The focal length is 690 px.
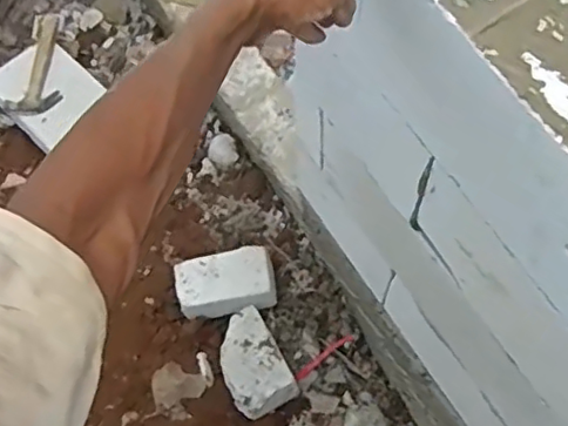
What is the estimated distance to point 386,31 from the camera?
74.6 centimetres

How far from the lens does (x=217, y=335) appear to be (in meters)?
1.491

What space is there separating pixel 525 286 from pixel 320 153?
0.503 meters

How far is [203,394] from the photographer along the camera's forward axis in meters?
1.467

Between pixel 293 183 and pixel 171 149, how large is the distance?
1.041 m

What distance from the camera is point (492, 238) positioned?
2.449 feet

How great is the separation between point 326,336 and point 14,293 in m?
1.253

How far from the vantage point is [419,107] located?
763 mm

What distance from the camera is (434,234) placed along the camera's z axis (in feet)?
2.901

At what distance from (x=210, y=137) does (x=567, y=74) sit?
1235mm

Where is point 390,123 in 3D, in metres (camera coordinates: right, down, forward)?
(0.129, -0.107, 0.842)

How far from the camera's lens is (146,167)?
16.42 inches

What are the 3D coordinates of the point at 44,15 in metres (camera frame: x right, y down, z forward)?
(-0.641, -0.523, 1.903)

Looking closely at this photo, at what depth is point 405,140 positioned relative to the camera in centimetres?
82.0

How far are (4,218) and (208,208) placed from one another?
1352mm

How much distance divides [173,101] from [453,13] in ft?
0.940

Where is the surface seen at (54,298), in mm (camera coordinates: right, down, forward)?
(-105, 40, 316)

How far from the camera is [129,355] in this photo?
149.5cm
